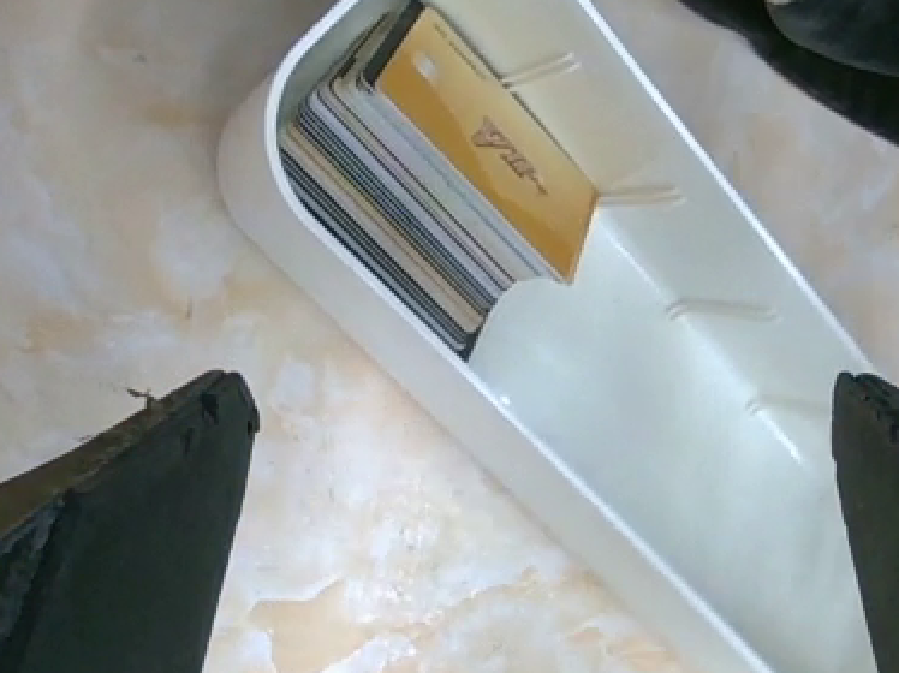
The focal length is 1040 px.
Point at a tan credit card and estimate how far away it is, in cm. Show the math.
Position in the image: (441, 85)
Edge pixels: (399, 44), (586, 231)
Size in the image = √((586 - 399)² + (231 - 44)²) = 264 px
Real size ≈ 8.9 cm
Distance = focal length · real size / size in the image = 1040 · 8.9 / 264 = 35.1 cm
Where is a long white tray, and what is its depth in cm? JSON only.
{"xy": [638, 400], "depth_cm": 39.3}
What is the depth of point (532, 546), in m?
0.37
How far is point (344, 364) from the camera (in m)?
0.34
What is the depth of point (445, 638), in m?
0.35
